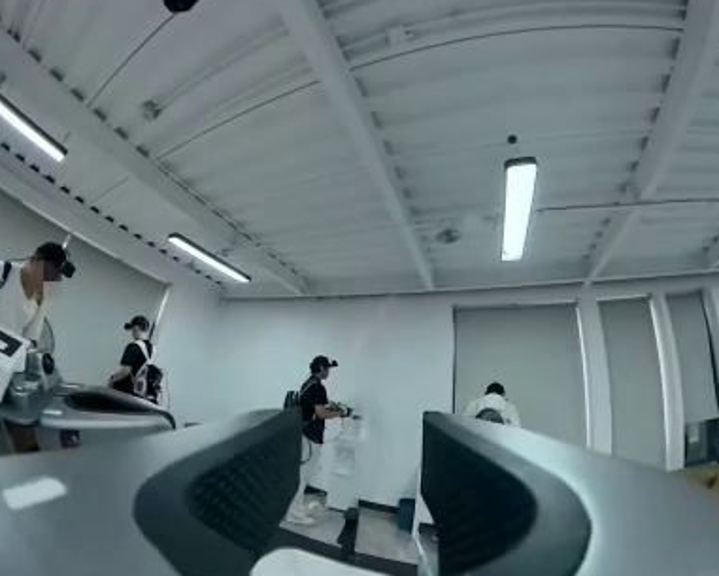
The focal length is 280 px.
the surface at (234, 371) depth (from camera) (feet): 14
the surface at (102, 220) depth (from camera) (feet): 10
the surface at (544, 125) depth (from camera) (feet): 4
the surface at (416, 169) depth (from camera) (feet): 6
